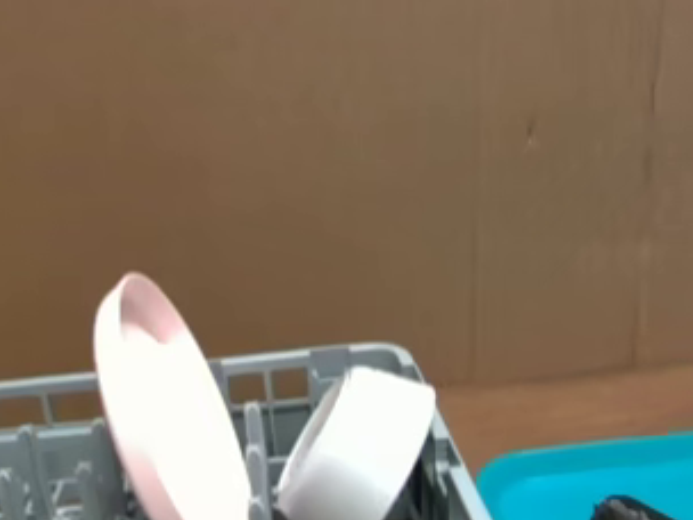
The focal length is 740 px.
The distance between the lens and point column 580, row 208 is 65.5 cm.
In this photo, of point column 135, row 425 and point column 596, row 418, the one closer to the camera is point column 135, row 425.
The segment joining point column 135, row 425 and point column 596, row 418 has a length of 41.1 cm.
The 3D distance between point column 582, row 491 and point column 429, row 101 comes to 30.8 cm.
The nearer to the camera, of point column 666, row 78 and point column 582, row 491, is point column 582, row 491.
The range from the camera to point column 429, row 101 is 60.5 cm.
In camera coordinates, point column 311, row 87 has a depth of 58.8 cm.
